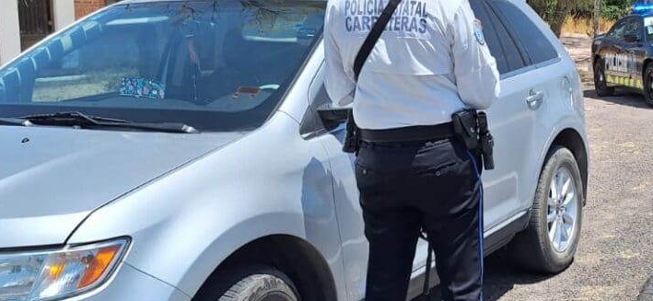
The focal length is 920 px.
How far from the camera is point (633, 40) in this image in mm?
14905

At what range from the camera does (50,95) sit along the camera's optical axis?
4.16 metres

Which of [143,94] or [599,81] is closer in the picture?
[143,94]

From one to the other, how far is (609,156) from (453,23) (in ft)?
23.3

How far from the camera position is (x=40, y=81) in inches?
169

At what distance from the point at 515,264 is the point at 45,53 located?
2.82 metres

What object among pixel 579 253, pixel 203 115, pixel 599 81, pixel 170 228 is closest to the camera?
pixel 170 228

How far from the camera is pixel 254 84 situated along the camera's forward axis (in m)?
3.80

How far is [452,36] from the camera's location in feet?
10.3

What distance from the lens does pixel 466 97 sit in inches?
127

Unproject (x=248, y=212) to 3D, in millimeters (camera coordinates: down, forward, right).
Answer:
(205, 3104, -252)

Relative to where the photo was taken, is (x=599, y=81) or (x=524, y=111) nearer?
(x=524, y=111)

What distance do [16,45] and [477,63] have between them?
18991 mm

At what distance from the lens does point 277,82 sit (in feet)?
12.3

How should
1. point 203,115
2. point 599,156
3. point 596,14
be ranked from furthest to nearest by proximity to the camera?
point 596,14 → point 599,156 → point 203,115

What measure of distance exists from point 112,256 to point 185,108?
110cm

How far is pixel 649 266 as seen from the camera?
5.50 m

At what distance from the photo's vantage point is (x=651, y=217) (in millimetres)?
6770

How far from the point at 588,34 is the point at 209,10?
35.9 metres

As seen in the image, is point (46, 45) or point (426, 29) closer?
point (426, 29)

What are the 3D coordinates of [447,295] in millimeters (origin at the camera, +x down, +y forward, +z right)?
(541, 3377, 448)

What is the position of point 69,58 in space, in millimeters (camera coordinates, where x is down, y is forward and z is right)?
(-419, 4421, -1156)

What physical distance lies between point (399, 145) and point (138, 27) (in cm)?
178
